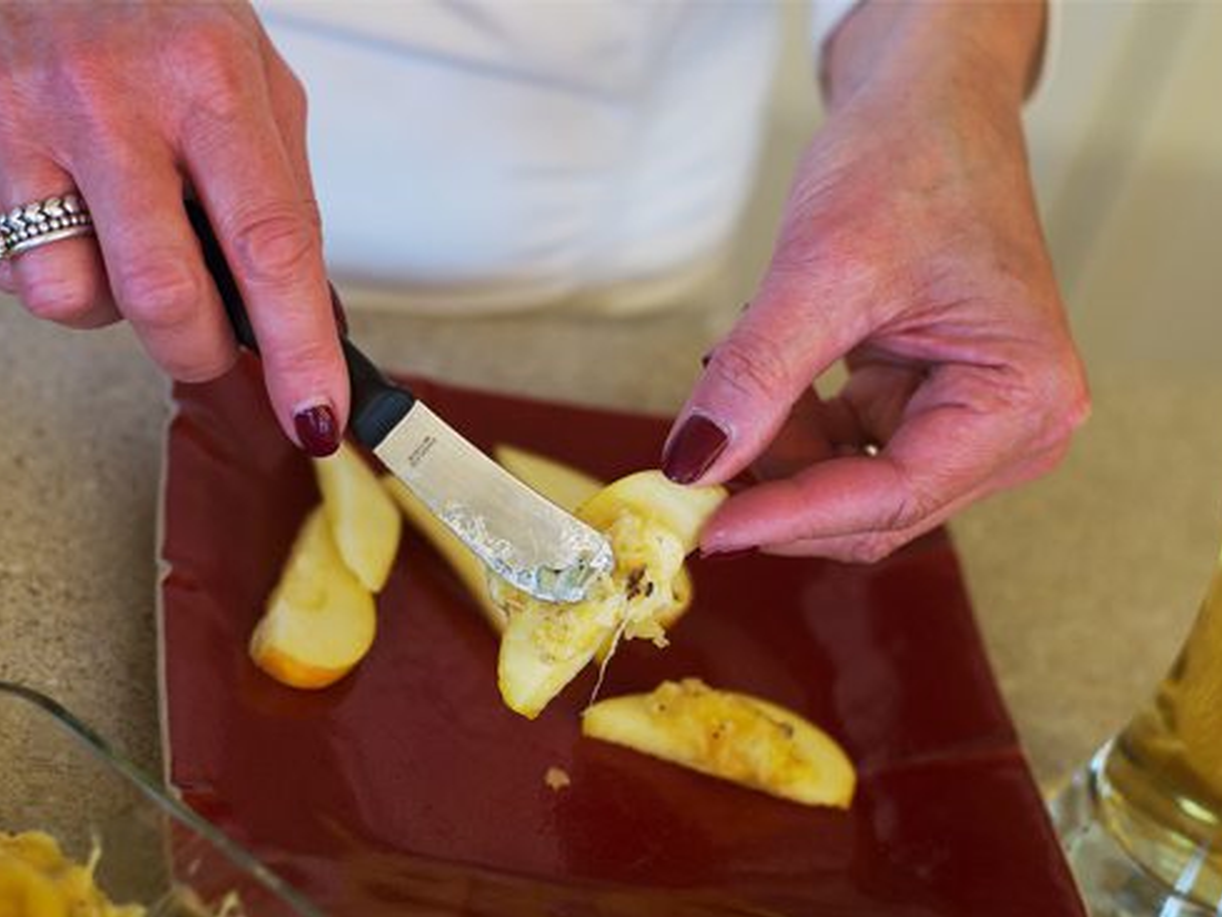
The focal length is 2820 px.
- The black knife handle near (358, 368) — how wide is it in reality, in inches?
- 0.8 in.
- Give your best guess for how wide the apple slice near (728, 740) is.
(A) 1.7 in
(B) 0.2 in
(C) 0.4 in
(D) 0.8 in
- (D)
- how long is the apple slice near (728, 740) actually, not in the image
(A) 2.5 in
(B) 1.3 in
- (A)
